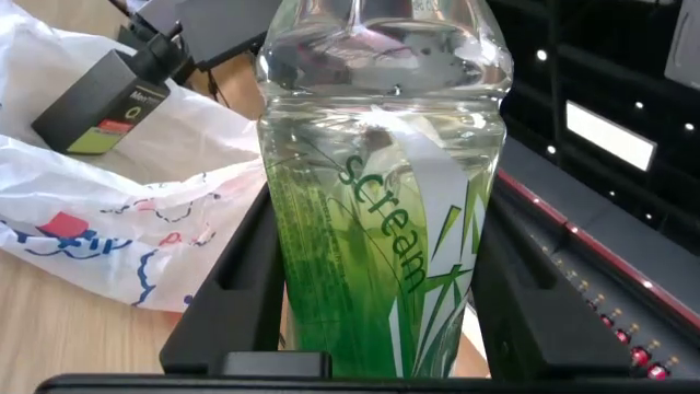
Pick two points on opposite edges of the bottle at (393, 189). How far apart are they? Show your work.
Physical size ≈ 5.4 cm
Edges: (270, 189), (491, 189)
Size in pixels = 491 - 270 = 221 px
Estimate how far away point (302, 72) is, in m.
0.080
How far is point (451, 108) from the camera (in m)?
0.078
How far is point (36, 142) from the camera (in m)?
0.293
